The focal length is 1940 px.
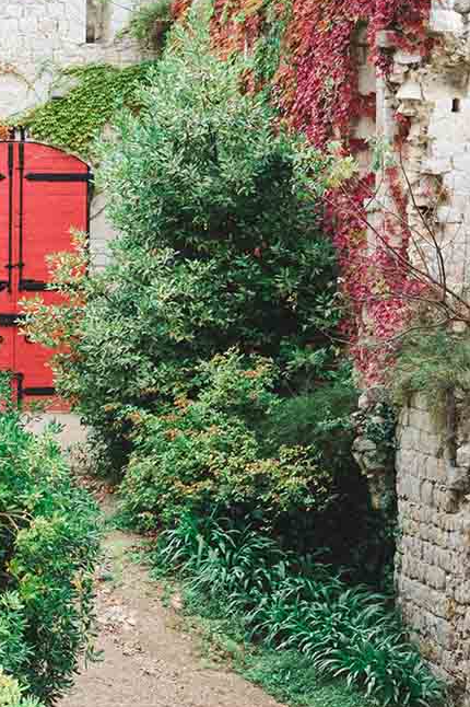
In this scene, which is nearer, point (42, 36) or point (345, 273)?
point (345, 273)

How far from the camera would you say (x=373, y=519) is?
45.4 feet

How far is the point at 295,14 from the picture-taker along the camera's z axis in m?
15.8

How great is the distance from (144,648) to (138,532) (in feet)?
6.54

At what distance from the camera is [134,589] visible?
13.0 meters

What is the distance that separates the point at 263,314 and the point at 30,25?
6640mm

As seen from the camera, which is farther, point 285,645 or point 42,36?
point 42,36

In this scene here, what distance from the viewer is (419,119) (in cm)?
1371

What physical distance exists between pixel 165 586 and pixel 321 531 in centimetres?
137

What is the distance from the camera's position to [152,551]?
13598 millimetres

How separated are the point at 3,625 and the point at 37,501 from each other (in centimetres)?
90

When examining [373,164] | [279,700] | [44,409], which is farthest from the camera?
[44,409]

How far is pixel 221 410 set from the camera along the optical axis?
1406 centimetres

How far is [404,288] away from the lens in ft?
44.4

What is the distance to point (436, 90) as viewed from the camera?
44.9ft

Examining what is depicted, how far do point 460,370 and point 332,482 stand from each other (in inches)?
101

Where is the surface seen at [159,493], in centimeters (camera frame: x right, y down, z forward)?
(-54, 98, 1388)

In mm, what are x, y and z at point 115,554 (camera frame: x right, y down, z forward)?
(-822, 1374, 13543)

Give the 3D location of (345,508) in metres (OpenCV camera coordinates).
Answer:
(0.79, 1.09, 13.90)

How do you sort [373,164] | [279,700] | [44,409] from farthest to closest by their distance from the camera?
[44,409], [373,164], [279,700]

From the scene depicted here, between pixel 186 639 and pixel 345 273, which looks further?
pixel 345 273

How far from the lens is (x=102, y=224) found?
66.1ft

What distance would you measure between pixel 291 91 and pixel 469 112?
236 centimetres
